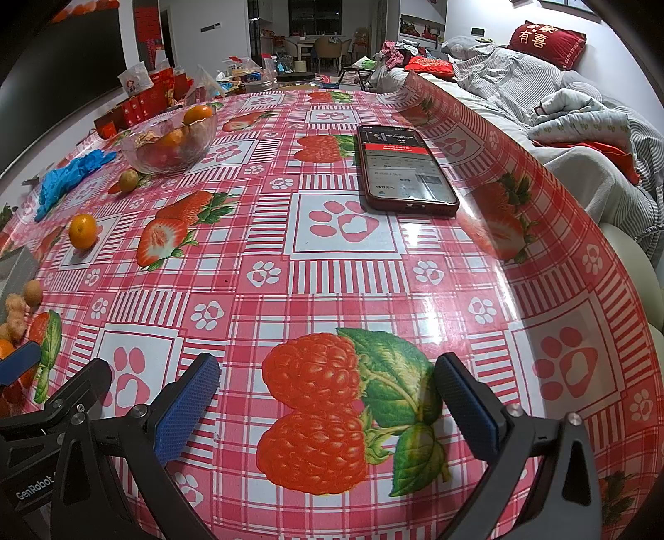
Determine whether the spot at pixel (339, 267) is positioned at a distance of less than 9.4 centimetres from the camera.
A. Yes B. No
B
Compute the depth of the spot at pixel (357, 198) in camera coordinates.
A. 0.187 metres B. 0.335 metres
A
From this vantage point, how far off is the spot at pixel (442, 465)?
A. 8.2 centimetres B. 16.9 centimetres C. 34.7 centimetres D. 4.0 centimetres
A
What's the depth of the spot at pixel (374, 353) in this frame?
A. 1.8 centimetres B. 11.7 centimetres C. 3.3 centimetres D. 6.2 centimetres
B
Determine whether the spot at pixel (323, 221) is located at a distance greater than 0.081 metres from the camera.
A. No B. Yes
B
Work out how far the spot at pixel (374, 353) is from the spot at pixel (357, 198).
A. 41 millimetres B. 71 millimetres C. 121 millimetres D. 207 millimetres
C
